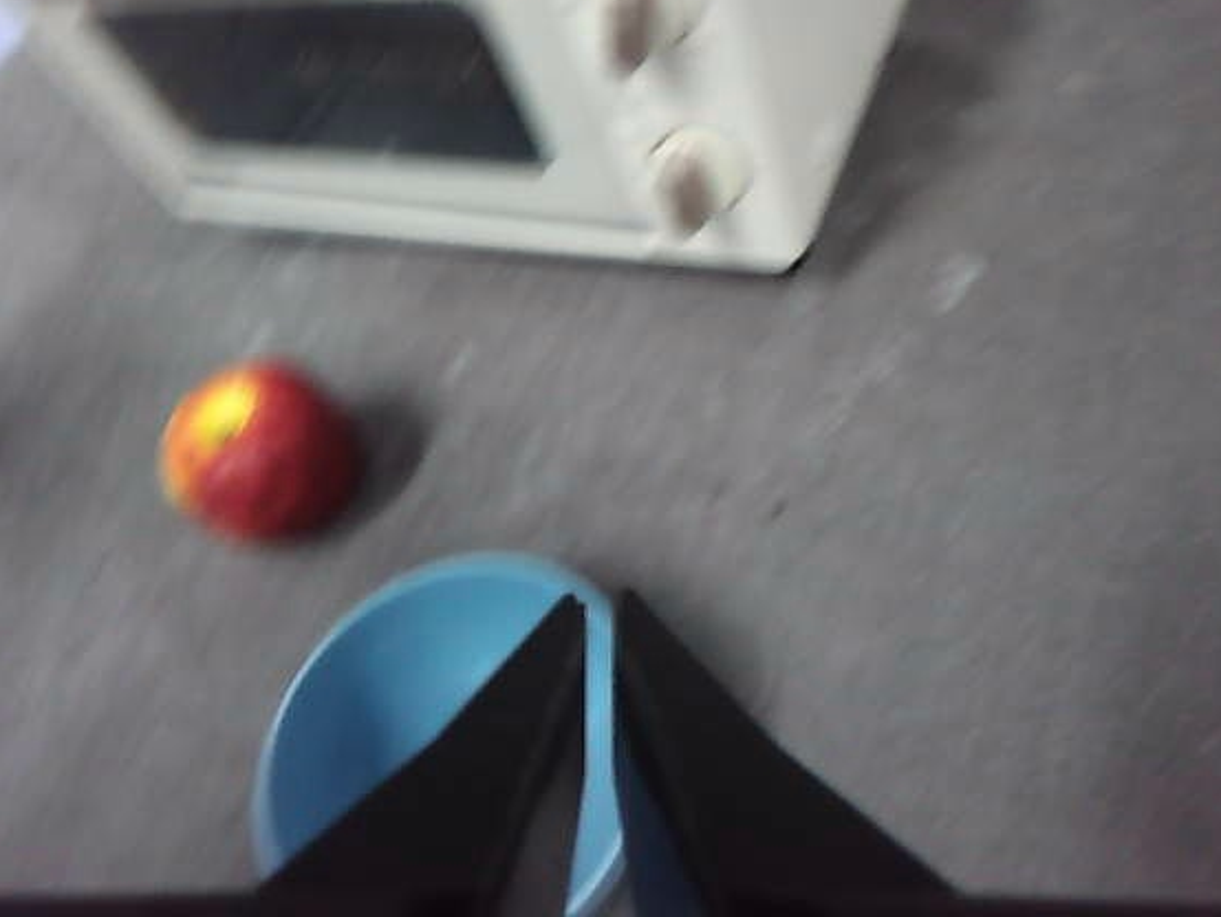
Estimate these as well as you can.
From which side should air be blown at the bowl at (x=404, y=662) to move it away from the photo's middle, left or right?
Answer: right
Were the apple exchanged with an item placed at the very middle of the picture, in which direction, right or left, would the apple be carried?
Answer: right
